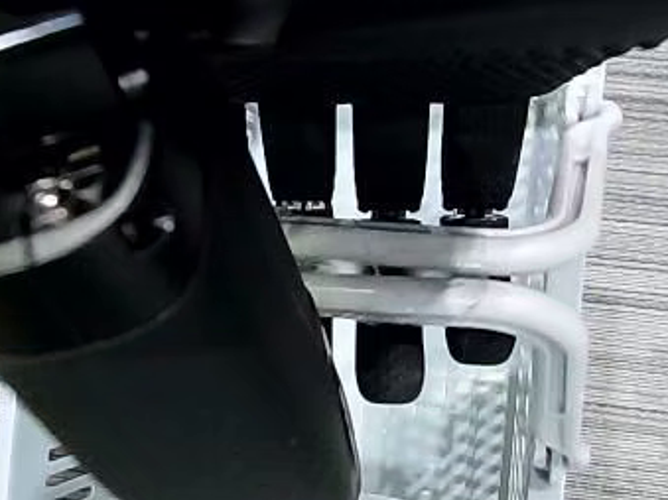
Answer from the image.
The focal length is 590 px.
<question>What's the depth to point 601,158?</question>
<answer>11.8 centimeters</answer>
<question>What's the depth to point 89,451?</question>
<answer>6.2 centimeters</answer>
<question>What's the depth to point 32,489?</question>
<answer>29.0 centimeters</answer>
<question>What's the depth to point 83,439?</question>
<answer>6.0 centimeters</answer>
